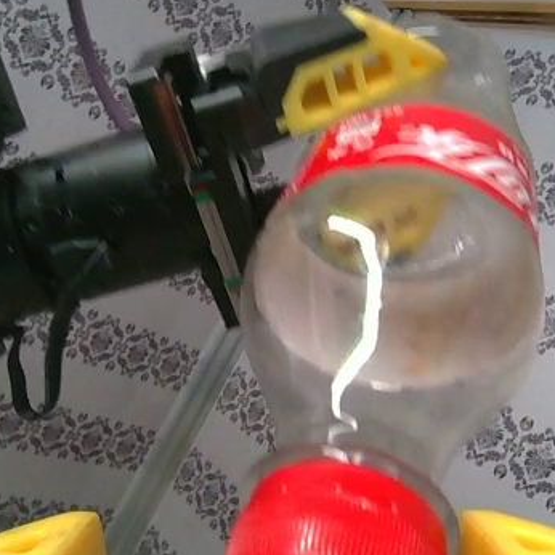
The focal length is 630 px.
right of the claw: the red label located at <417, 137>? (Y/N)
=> Y.
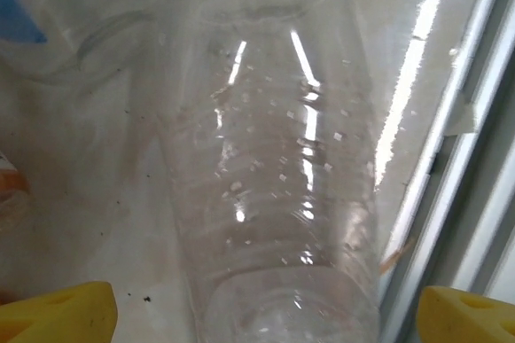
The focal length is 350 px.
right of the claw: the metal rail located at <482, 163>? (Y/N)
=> Y.
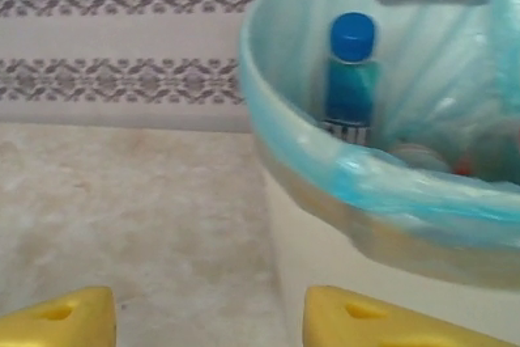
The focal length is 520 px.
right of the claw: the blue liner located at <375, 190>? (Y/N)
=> Y.
